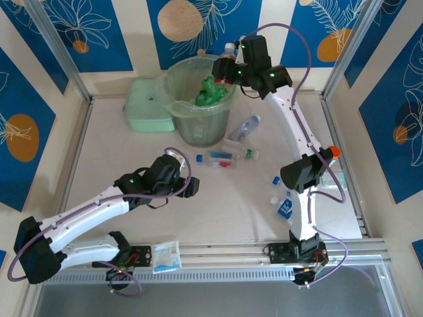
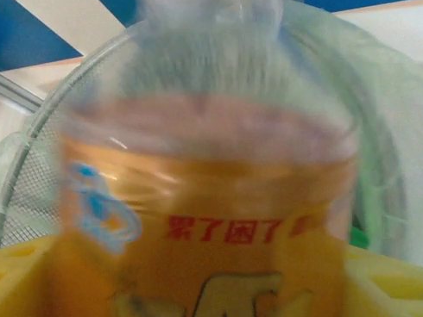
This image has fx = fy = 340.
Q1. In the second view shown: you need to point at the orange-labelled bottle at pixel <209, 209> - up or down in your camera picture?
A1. up

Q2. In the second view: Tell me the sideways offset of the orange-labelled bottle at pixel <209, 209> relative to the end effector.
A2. right by 4 millimeters

